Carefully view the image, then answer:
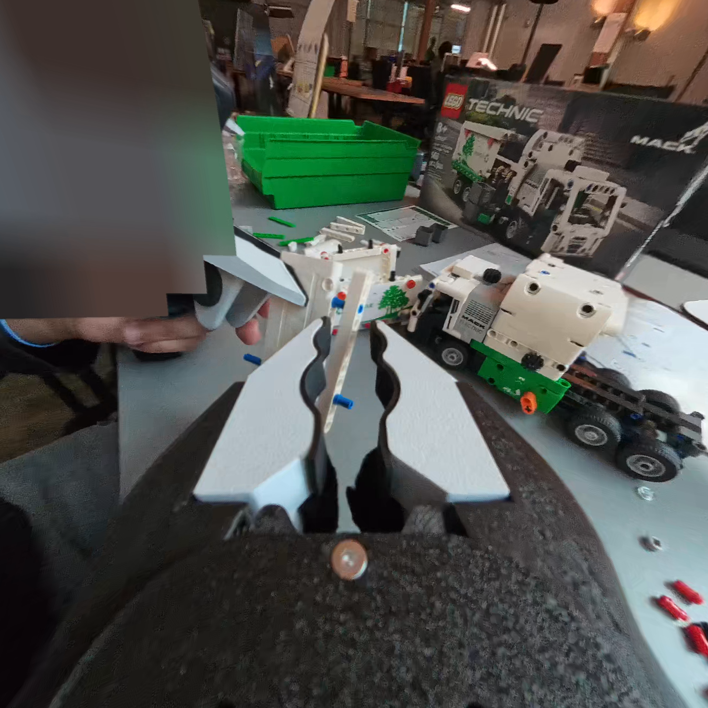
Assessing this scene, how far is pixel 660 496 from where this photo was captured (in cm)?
19.7

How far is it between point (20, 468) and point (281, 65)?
338.0 cm

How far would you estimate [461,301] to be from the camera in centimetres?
22.3

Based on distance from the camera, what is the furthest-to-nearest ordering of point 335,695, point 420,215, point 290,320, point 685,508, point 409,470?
1. point 420,215
2. point 685,508
3. point 290,320
4. point 409,470
5. point 335,695

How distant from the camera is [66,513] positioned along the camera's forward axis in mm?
292

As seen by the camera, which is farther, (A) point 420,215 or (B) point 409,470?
(A) point 420,215

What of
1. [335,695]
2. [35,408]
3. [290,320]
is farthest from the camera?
[35,408]

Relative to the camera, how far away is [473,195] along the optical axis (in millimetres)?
488

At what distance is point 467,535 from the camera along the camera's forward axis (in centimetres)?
5.7

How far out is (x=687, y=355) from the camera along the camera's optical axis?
0.294 meters

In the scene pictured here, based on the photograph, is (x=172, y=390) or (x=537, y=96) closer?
(x=172, y=390)

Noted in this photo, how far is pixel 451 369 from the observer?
268 millimetres

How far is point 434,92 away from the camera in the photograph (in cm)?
360.9

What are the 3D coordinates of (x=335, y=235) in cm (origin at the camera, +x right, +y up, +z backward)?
(-2.8, 17.7, -44.5)

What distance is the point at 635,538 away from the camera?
0.176 metres

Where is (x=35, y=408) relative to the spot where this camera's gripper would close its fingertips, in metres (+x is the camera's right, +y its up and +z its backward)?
(-1.074, -0.199, -0.851)

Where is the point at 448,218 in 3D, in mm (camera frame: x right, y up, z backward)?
(172, 247, -540)

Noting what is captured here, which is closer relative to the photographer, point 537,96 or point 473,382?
point 473,382

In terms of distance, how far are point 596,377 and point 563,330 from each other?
0.075m

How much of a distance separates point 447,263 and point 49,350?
0.429m

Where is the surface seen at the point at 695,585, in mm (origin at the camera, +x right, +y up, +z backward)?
(186, -126, -162)

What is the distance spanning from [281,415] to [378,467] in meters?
0.131

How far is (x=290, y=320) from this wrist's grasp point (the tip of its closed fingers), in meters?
0.037

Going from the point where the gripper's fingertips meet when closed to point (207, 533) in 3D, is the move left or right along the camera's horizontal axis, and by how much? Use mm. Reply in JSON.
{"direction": "left", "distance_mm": 27}

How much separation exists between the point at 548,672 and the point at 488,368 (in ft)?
0.711

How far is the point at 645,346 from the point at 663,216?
0.513 ft

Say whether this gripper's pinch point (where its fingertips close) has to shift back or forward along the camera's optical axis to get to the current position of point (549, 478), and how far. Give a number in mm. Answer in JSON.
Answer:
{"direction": "back", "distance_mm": 86}
